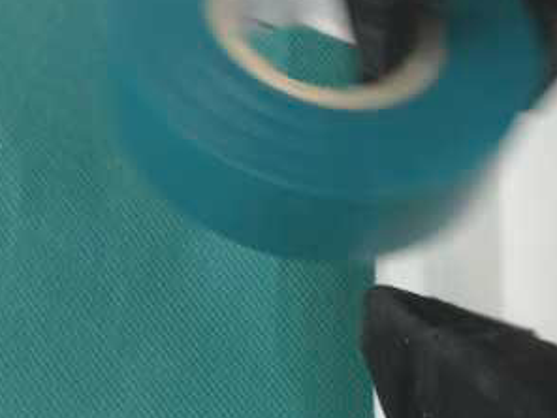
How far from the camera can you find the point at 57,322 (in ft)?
0.893

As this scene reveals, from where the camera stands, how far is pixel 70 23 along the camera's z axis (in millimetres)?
299

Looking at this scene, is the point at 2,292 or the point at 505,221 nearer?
the point at 2,292

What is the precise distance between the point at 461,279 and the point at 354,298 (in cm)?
2.6

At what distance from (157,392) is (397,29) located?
5.97 inches

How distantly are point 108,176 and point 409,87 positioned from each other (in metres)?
0.157

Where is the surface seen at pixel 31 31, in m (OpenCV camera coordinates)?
(-0.060, -0.043, 0.296)

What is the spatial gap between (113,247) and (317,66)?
7.0 cm

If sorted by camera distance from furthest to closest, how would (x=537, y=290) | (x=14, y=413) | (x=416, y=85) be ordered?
(x=537, y=290) → (x=14, y=413) → (x=416, y=85)

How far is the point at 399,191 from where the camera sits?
133mm

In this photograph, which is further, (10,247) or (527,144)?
(527,144)

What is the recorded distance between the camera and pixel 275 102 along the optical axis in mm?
136

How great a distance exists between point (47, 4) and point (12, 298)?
7.6 cm

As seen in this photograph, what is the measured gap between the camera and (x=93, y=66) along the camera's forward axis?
297 mm

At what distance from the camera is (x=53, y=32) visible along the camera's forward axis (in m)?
0.297

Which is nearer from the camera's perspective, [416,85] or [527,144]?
[416,85]

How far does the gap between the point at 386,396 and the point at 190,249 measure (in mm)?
142

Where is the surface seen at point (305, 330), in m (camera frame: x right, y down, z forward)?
(0.006, 0.028, 0.284)

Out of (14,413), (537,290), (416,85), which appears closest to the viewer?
(416,85)

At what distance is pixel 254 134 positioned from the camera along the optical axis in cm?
13.4

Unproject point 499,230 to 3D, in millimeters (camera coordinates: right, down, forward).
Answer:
(53, 5, 299)

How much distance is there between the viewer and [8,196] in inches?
11.03

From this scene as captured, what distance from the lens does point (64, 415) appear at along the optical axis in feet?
0.870
